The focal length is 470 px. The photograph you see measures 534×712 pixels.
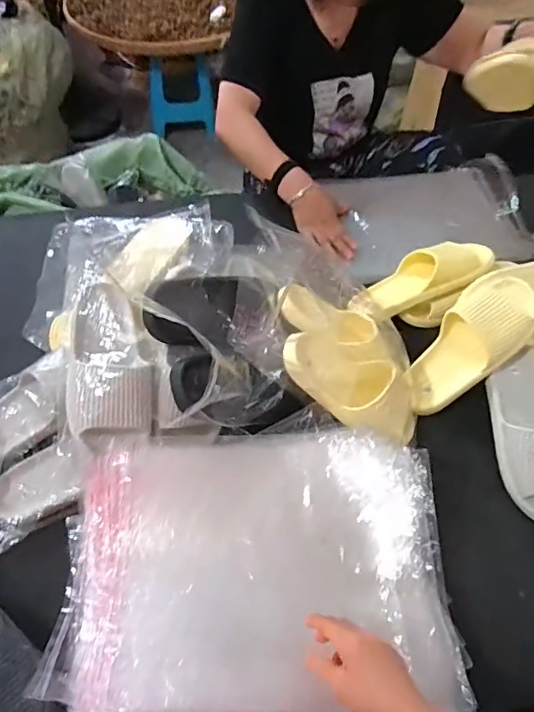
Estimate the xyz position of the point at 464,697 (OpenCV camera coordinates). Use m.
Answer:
(0.203, 0.353, 0.461)

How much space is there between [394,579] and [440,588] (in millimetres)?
50

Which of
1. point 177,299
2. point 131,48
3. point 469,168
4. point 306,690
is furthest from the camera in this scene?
point 131,48

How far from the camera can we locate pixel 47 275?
0.790 m

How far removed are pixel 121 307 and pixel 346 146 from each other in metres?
0.832

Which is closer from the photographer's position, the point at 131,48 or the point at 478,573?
the point at 478,573

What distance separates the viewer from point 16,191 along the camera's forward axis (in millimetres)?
1243

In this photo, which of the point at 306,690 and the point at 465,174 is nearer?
the point at 306,690

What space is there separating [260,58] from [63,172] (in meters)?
0.578

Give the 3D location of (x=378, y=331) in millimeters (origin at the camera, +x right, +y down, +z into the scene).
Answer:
(164, -32, 717)

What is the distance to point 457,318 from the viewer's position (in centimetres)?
73.1

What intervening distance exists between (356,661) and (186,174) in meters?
1.433

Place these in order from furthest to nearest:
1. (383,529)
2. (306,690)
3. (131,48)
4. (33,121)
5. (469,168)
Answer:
1. (131,48)
2. (33,121)
3. (469,168)
4. (383,529)
5. (306,690)

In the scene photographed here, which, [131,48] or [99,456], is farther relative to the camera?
[131,48]

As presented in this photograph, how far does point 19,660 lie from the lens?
460mm

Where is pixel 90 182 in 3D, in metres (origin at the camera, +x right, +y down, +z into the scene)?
(-0.483, -0.462, 1.307)

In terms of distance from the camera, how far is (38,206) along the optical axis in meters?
1.206

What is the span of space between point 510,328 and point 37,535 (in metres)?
0.769

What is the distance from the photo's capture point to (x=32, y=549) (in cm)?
67.6

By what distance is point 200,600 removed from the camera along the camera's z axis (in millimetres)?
516

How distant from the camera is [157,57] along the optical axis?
223.6 centimetres

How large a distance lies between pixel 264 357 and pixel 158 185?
42.21 inches

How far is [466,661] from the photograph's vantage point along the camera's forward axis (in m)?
0.494
